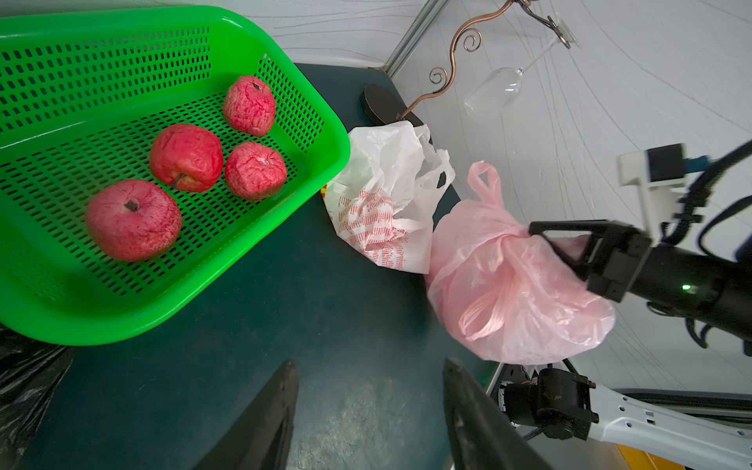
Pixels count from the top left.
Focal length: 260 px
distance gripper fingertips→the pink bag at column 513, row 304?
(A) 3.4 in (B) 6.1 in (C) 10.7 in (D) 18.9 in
(C)
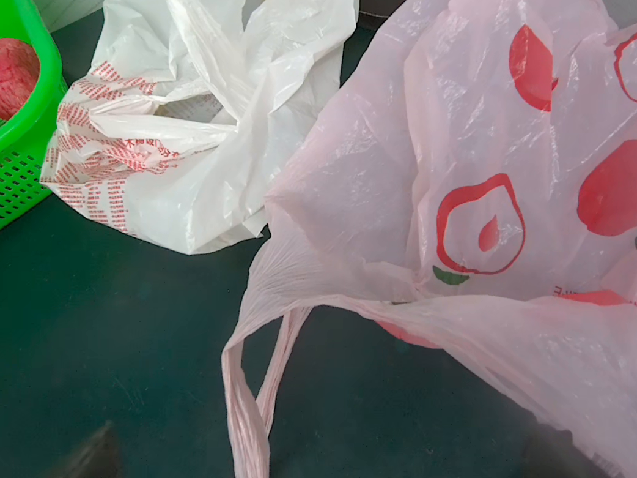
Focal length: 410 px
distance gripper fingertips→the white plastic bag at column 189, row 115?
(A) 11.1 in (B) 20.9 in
(A)
